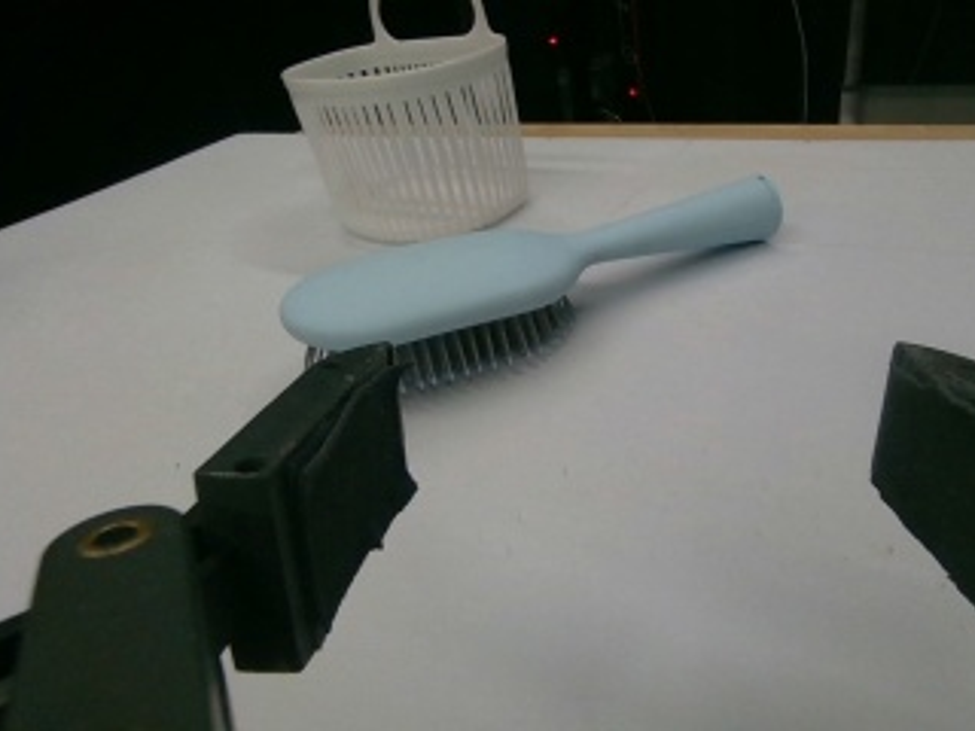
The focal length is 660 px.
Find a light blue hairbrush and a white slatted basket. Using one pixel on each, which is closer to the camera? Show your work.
Light blue hairbrush: at (507, 281), depth ≈ 24.6 cm
White slatted basket: at (415, 138), depth ≈ 34.0 cm
Comparison: 24.6 < 34.0
Closer: light blue hairbrush
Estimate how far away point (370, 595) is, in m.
0.18
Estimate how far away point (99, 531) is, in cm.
6.3
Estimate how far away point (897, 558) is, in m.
0.17
